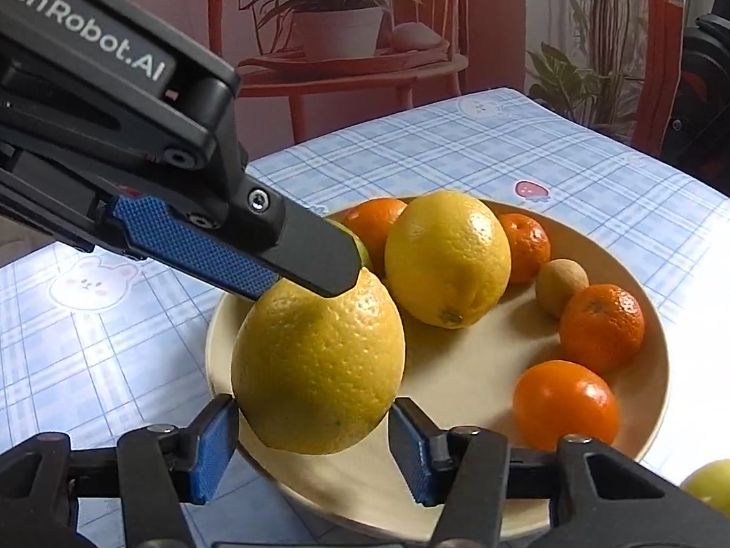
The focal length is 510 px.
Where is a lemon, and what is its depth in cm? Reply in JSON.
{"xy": [315, 365], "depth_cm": 12.3}
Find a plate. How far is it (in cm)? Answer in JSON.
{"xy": [458, 374], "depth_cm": 20.4}
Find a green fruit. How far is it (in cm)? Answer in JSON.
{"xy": [722, 487], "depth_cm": 10.4}
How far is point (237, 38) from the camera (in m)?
0.713
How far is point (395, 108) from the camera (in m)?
0.811
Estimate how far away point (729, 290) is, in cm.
22.1
